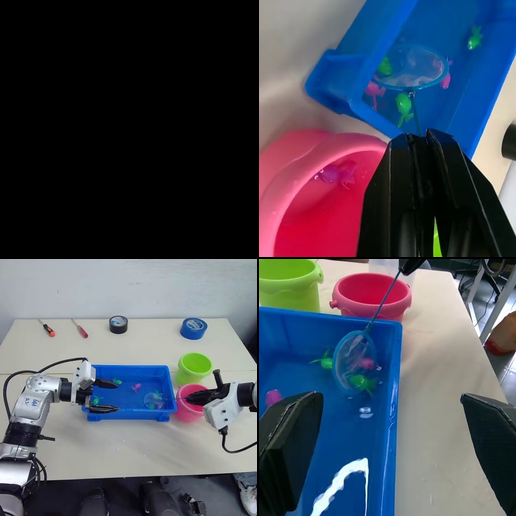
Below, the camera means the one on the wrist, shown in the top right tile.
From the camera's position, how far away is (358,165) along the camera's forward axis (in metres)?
0.207

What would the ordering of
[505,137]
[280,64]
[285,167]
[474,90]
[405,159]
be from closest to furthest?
[405,159] → [285,167] → [280,64] → [474,90] → [505,137]

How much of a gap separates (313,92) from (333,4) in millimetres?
78

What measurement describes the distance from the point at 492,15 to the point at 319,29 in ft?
0.852

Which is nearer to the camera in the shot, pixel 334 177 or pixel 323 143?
pixel 323 143

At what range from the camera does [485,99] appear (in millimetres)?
269

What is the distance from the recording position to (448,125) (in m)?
0.285

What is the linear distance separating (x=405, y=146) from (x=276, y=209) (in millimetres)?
78

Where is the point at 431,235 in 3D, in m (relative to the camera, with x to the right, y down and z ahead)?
(0.014, 0.033, 0.067)

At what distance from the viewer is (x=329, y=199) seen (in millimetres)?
213

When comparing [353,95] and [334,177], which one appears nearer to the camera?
[353,95]

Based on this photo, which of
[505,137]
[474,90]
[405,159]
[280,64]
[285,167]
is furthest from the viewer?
[505,137]

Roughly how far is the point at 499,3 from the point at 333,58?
0.871 ft

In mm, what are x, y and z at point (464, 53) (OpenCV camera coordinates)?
(108, -106, 300)

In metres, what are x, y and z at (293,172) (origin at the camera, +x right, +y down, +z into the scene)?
(-0.049, 0.023, 0.119)

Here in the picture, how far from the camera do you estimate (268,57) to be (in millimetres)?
169

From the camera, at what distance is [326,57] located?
188 mm

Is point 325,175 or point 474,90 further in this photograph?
point 474,90

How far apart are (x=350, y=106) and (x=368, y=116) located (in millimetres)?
15

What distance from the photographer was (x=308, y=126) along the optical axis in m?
0.199

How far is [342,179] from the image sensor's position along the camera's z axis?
0.211m

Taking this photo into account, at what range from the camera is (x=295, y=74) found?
0.600ft

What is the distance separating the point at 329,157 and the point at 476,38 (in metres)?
0.284
